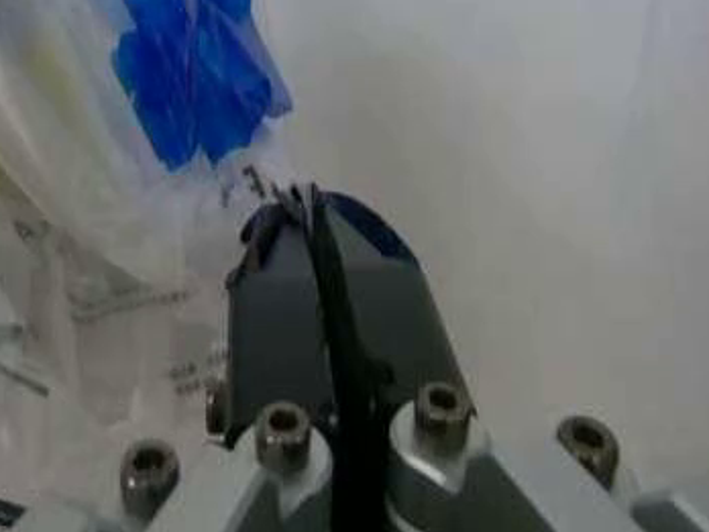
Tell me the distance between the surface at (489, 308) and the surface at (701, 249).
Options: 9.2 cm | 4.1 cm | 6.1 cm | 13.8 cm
13.8 cm
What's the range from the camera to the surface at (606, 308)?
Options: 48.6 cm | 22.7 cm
48.6 cm
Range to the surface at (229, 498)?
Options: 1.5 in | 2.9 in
2.9 in
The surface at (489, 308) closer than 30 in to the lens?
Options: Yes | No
Yes
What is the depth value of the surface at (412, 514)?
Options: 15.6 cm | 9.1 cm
9.1 cm
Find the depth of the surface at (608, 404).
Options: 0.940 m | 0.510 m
0.510 m
